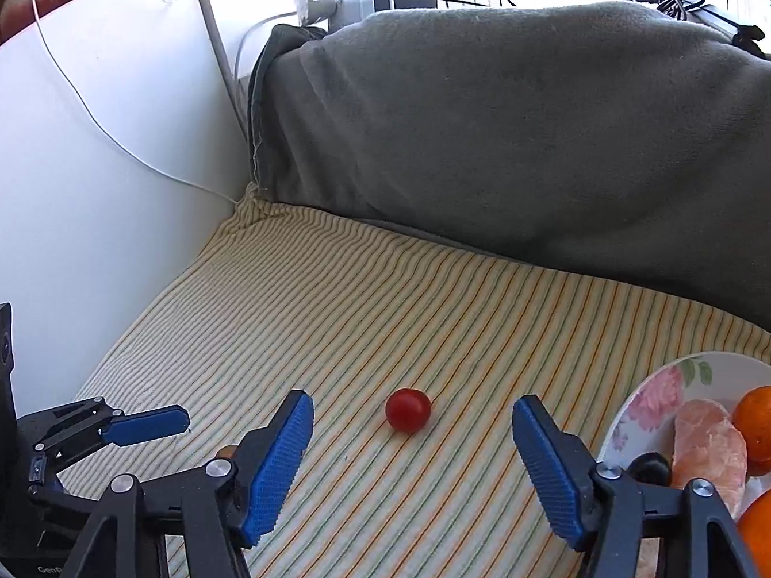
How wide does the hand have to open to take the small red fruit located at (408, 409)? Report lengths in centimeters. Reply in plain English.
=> About 2.5 centimetres, judging by the image.
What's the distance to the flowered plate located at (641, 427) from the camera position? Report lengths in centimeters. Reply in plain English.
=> 14.0 centimetres or so.
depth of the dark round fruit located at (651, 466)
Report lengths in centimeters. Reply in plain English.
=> Roughly 11.2 centimetres from the viewpoint.
